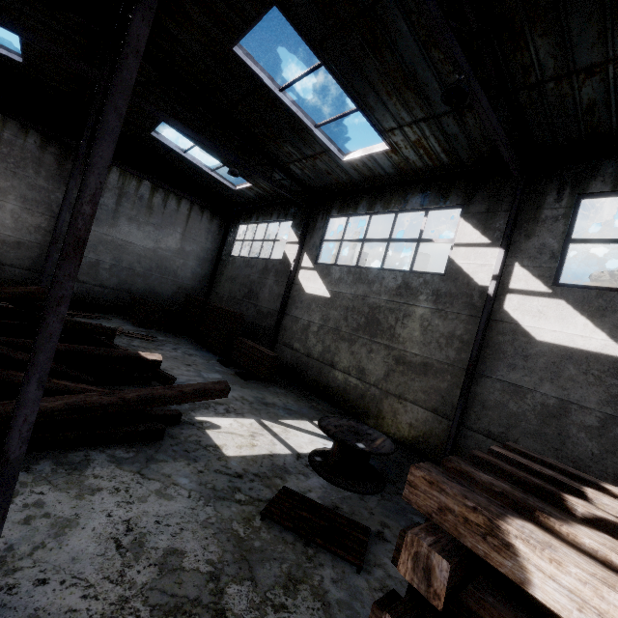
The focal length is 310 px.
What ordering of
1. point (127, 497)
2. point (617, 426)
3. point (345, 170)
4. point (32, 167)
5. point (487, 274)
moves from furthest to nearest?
point (32, 167) > point (345, 170) > point (487, 274) > point (617, 426) > point (127, 497)

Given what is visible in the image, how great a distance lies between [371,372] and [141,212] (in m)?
14.7

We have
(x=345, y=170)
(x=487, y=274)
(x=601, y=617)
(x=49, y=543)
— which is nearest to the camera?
(x=601, y=617)

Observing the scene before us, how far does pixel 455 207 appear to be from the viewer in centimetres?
884

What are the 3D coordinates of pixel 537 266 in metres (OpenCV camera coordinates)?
(5.18, -0.98, 7.02)

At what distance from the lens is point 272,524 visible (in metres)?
4.04

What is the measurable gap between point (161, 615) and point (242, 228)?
39.3 m

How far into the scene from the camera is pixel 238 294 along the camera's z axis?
16.8 metres

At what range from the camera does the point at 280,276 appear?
47.0ft

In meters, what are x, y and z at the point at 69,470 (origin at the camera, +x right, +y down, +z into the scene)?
(-3.09, 2.08, 3.97)

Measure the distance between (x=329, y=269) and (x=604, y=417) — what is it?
8.59 meters

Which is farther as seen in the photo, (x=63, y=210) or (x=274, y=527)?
(x=63, y=210)

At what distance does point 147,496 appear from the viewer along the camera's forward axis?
12.8ft

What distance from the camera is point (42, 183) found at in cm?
1388

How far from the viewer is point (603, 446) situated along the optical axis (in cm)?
566

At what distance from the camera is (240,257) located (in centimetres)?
1773

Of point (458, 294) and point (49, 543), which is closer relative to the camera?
point (49, 543)

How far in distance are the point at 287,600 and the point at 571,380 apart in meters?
6.45

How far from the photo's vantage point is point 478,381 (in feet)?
24.2

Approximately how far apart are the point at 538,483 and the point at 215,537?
3.35m

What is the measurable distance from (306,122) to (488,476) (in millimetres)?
9854

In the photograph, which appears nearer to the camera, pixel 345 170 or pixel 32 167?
pixel 345 170

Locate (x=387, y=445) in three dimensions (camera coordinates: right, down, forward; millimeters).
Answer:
(1516, 2632, 5953)
